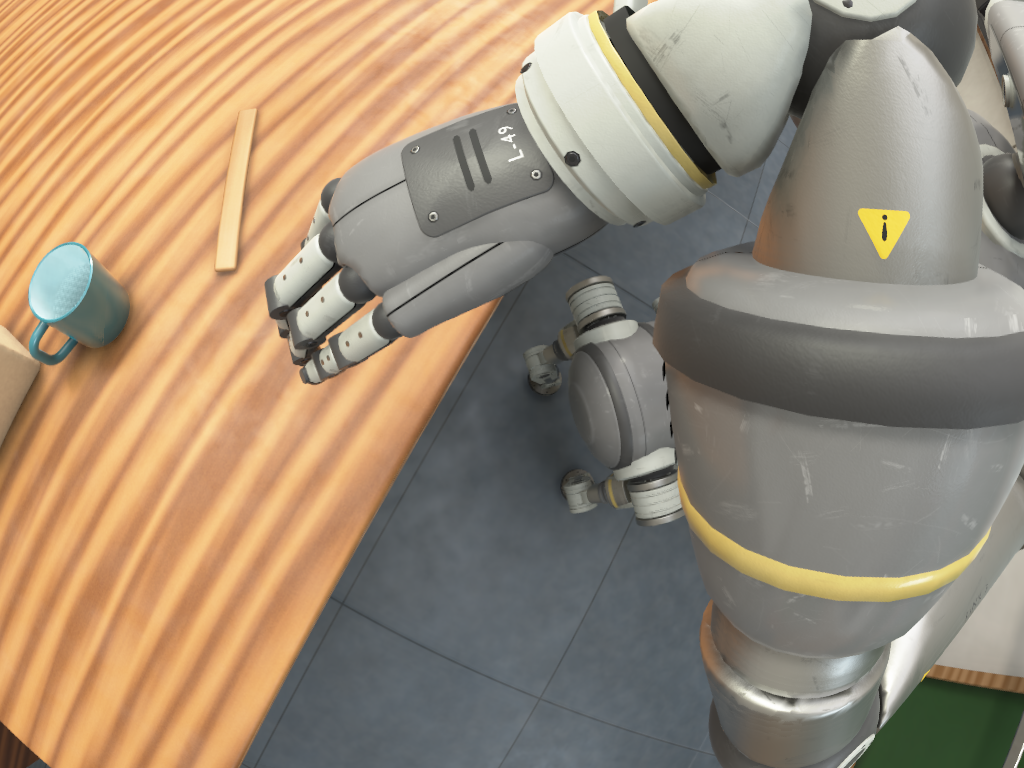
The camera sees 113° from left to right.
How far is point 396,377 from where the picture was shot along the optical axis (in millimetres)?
480

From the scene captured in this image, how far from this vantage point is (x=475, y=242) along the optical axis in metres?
0.141

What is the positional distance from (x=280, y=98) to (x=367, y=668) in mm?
1281

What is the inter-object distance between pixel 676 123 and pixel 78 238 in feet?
2.081

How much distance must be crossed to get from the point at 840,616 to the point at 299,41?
773 millimetres

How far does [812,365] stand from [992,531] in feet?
1.005

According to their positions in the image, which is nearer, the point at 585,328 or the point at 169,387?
the point at 169,387

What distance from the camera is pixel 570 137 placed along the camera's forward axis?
0.368 feet

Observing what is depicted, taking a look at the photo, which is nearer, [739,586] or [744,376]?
[744,376]

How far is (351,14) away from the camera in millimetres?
576

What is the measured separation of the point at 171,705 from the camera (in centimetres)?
35.7

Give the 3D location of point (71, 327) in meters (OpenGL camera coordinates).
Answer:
(-0.402, 0.052, -0.354)

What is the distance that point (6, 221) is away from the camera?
41.1 cm

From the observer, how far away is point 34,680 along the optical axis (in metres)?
0.317

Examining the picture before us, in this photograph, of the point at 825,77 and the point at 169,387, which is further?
the point at 169,387

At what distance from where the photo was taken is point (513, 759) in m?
1.198

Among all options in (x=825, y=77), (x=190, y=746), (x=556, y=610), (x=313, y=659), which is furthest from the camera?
(x=556, y=610)

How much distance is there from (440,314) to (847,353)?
10.8 cm

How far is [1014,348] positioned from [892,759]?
223.4cm

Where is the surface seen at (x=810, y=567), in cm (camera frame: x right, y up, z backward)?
(6.9, -4.2, -10.1)

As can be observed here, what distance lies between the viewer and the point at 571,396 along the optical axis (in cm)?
97.4

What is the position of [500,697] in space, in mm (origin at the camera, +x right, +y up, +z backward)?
(-31, -852, -1239)

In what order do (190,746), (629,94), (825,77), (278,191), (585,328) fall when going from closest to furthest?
(825,77) < (629,94) < (190,746) < (278,191) < (585,328)
